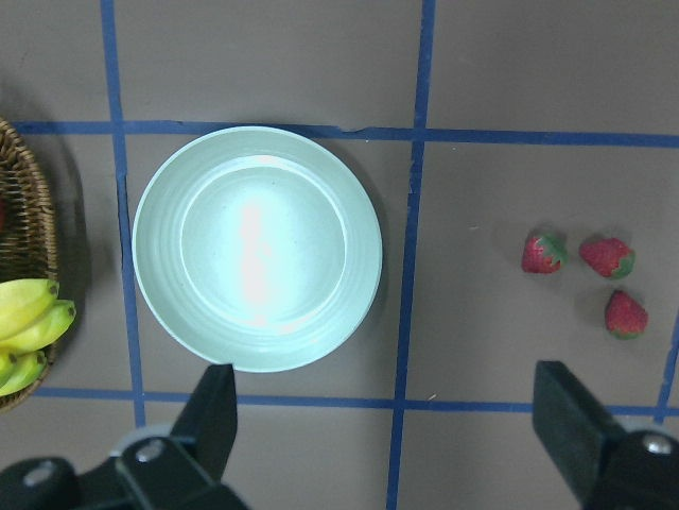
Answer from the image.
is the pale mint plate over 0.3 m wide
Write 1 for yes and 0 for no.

0

